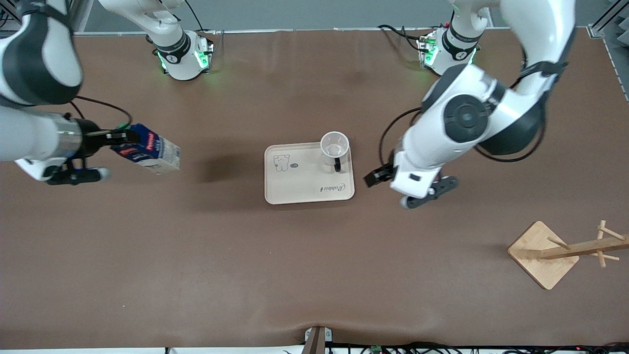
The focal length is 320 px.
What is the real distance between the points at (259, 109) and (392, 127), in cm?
50.5
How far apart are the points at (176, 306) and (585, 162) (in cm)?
144.6
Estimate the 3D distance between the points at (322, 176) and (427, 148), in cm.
64.9
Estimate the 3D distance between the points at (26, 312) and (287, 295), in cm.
79.9
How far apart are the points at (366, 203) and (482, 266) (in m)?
0.41
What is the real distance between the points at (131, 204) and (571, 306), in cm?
143.3
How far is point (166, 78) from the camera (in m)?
1.29
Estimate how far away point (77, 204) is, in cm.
111.5
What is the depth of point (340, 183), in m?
1.13
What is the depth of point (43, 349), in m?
0.96
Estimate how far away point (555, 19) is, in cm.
51.5
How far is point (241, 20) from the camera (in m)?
2.44
